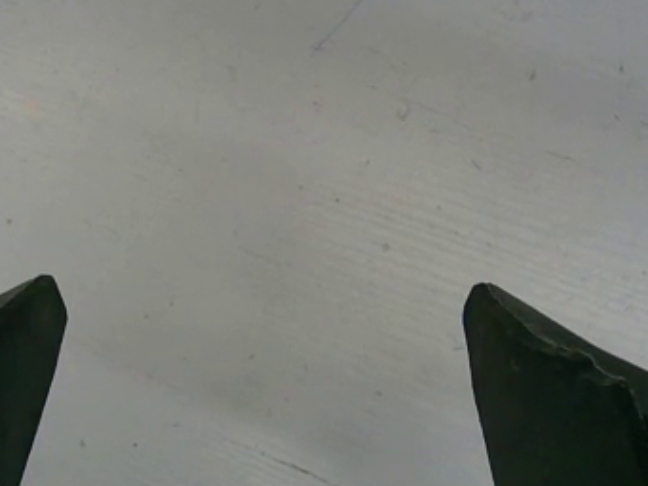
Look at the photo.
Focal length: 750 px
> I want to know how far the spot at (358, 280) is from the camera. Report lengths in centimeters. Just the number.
26.1
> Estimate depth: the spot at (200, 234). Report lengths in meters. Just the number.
0.268
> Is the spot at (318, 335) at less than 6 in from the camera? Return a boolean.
False
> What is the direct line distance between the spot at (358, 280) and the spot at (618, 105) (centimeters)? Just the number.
10.9
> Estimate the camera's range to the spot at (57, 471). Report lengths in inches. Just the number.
10.3
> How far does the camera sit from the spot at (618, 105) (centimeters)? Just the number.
26.1
